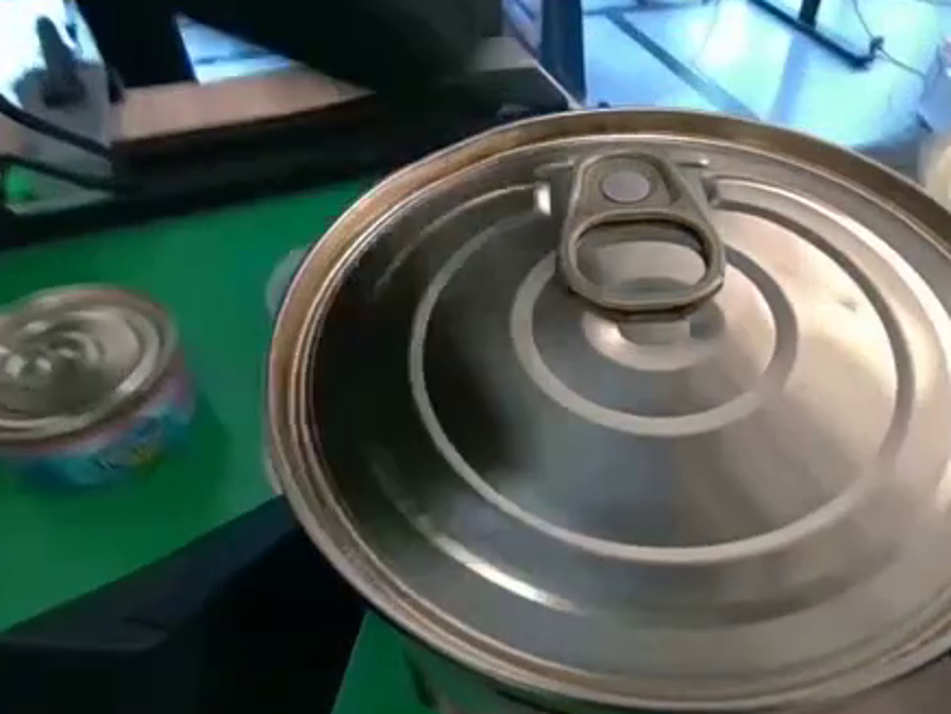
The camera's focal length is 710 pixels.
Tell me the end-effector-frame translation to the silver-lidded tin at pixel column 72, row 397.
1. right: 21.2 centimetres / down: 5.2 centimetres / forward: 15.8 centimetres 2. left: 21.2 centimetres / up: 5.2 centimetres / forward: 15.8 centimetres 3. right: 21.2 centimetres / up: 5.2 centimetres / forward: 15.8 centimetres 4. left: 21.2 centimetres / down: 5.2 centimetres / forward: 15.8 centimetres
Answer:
4
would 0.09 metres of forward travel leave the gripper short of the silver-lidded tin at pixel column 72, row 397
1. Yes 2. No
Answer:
1
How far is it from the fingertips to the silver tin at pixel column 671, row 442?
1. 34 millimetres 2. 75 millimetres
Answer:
1
